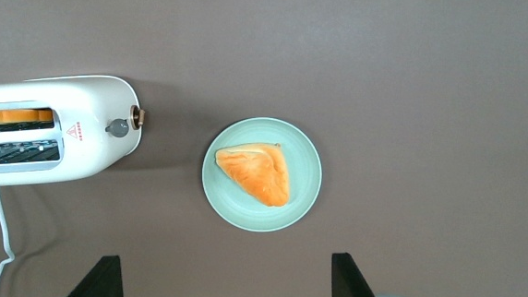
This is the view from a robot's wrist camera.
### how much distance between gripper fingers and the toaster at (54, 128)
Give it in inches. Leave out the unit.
14.9

